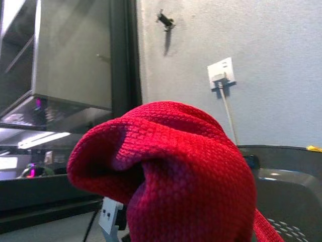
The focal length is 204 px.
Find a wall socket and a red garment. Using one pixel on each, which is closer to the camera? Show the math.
Wall socket: pixel (221, 73), depth ≈ 64.7 cm
Red garment: pixel (176, 171), depth ≈ 6.1 cm
Compare the depths: 6.1 < 64.7
Closer: red garment
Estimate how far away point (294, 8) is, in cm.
53.2
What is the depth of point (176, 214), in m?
0.06
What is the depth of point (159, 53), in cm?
85.8
